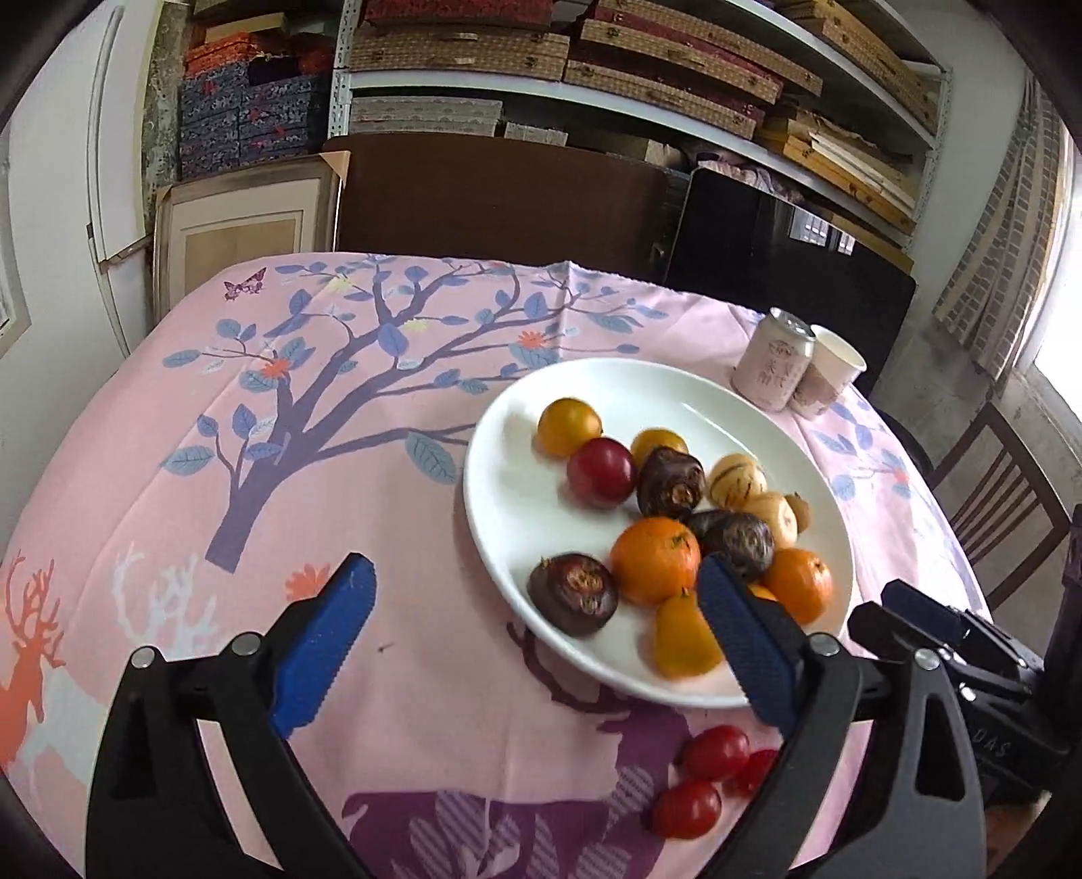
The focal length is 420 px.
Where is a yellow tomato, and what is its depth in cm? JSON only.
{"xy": [569, 422], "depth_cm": 24.8}
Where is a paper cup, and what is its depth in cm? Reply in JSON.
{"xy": [836, 364], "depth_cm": 32.3}
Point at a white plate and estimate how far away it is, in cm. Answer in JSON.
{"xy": [520, 514], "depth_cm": 22.4}
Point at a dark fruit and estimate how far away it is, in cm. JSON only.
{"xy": [573, 590], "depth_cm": 17.1}
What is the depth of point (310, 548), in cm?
19.3
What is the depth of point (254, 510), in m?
0.199
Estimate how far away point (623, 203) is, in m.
0.917
